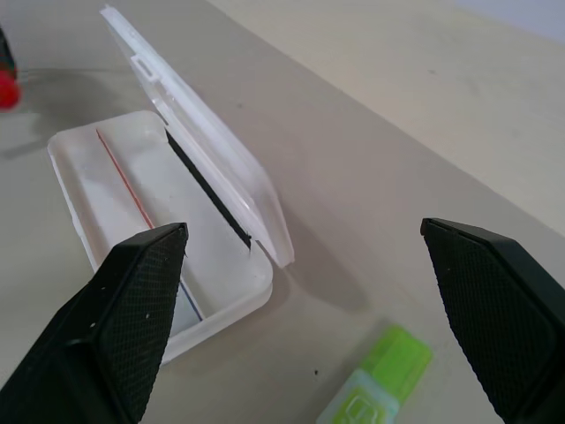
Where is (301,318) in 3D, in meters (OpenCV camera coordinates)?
(0.013, 0.060, 0.197)

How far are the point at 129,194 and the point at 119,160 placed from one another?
0.134ft

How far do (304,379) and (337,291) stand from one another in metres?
0.055

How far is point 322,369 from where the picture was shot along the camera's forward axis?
0.177 m

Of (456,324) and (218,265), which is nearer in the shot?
(456,324)

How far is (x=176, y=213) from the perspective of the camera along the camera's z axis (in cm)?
24.3

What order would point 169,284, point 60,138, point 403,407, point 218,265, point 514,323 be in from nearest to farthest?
point 514,323, point 169,284, point 403,407, point 218,265, point 60,138

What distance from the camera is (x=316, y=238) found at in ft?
0.760

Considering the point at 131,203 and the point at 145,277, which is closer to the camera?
the point at 145,277

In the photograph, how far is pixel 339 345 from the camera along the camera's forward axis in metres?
0.186

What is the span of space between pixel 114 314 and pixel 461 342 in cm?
7.6

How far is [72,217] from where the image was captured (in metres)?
0.234

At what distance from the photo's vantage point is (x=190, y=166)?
0.274 meters

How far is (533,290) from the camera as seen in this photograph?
6.2 centimetres

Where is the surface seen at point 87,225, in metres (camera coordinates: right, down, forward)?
(-0.128, 0.009, 0.234)

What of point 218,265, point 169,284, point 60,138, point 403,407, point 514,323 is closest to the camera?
point 514,323

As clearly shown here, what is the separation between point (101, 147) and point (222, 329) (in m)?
0.189

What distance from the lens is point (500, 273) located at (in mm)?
68

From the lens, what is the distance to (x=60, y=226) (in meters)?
0.231

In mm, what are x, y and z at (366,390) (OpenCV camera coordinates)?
(44, 88, 169)

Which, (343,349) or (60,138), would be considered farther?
(60,138)

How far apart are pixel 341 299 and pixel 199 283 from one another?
0.084m

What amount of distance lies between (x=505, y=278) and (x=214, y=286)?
0.164 m
